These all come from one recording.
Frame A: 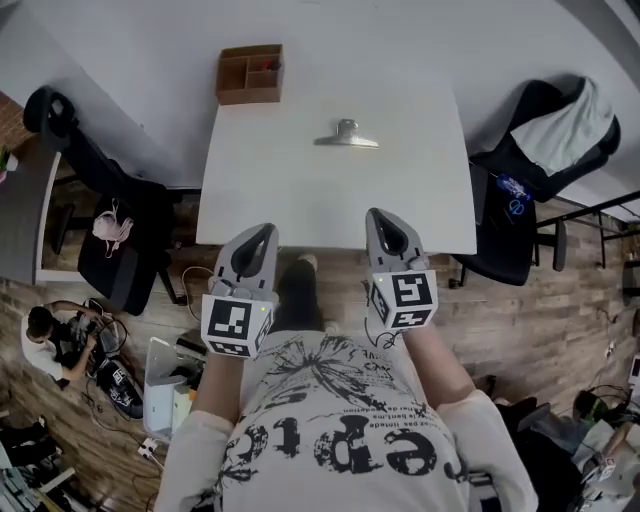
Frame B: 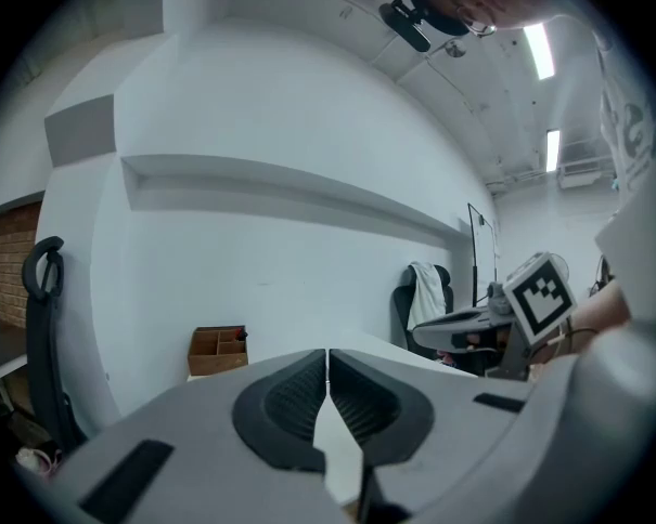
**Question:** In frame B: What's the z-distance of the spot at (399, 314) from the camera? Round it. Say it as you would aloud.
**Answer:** One hundred centimetres.

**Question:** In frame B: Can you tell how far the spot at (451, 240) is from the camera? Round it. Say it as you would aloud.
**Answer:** One hundred sixty-two centimetres.

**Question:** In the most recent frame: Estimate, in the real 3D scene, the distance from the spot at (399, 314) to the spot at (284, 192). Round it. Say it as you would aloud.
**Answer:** Ninety-nine centimetres.

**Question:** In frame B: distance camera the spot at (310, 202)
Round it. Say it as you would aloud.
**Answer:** Eighty centimetres.

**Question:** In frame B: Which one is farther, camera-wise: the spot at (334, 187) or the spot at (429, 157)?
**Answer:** The spot at (429, 157).

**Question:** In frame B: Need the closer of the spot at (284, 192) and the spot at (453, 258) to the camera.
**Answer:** The spot at (284, 192).

